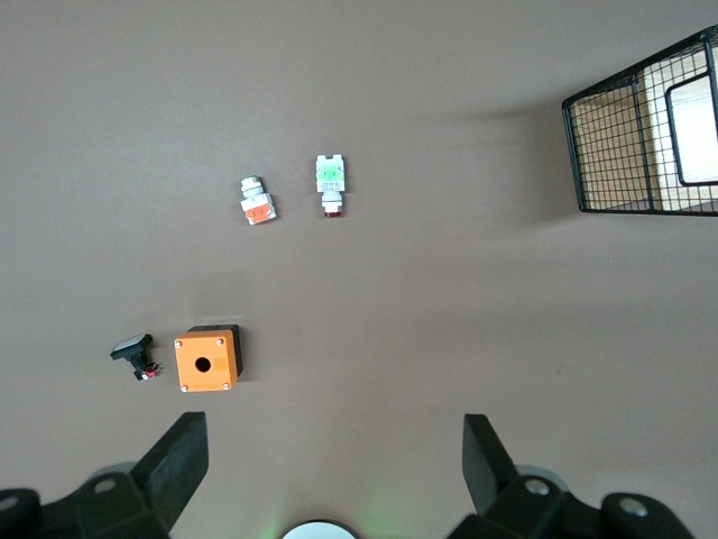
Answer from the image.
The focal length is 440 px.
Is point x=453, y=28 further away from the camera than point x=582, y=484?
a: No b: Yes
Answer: a
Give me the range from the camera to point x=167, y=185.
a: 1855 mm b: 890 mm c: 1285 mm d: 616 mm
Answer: d
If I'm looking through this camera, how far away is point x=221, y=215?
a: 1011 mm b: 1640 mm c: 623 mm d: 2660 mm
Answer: c
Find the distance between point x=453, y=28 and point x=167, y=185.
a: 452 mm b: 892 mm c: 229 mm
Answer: a
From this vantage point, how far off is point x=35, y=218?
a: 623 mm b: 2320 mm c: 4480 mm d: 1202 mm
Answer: a
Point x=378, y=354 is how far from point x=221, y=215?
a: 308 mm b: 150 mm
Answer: a
